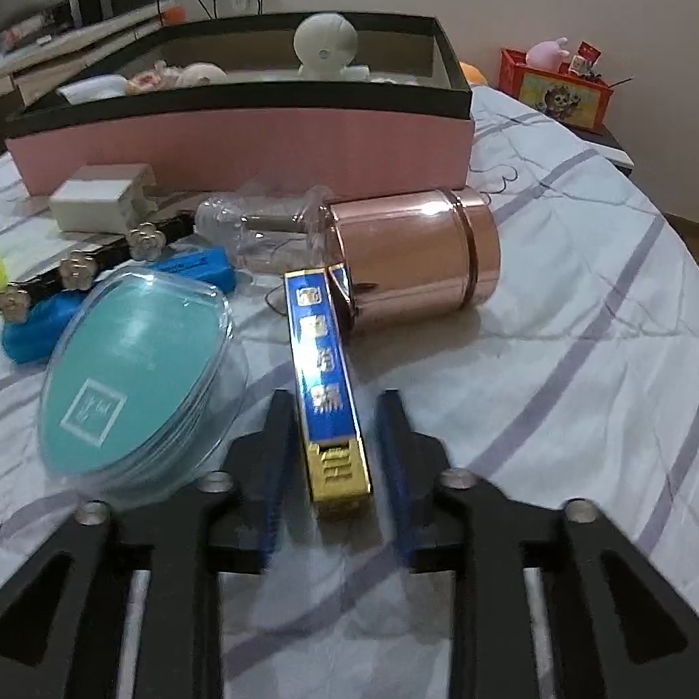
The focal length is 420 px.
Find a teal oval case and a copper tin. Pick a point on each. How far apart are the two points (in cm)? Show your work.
Teal oval case: at (133, 371), depth ~ 10.0 cm
Copper tin: at (409, 256), depth ~ 11.9 cm
Gap across the image ~ 8.1 cm
Depth gap = 11.9 - 10.0 = 1.9 cm
Distance = sqrt(gap across the image**2 + depth gap**2) = sqrt(8.1**2 + 1.9**2) = 8.3 cm
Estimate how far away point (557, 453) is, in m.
0.105
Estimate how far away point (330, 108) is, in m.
0.168
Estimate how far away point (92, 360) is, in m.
0.102
